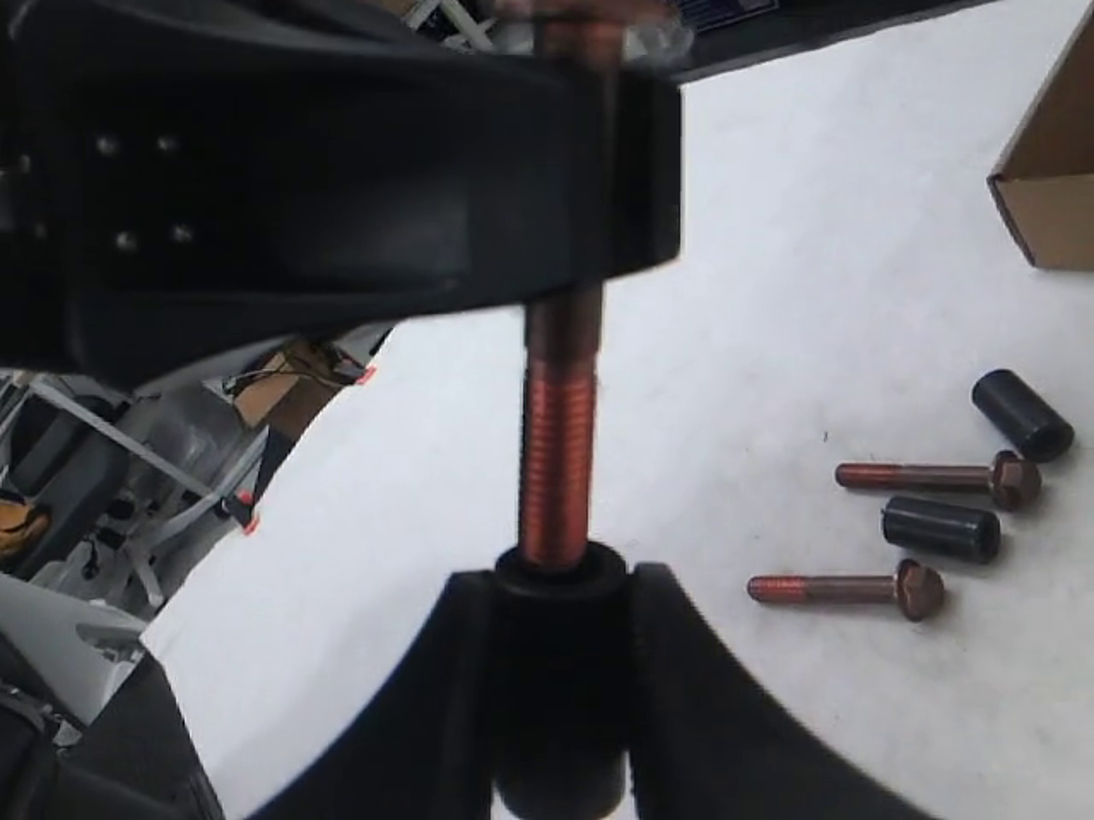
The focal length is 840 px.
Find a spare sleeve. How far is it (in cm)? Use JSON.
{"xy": [1024, 415], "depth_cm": 30.2}
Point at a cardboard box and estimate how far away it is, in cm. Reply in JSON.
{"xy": [1052, 163], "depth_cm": 33.6}
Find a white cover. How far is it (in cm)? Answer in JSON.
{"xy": [821, 275], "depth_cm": 44.0}
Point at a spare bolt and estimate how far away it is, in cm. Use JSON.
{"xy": [932, 477], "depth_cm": 32.0}
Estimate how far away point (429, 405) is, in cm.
62.1
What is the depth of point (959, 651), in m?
0.279
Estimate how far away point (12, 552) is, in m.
2.096
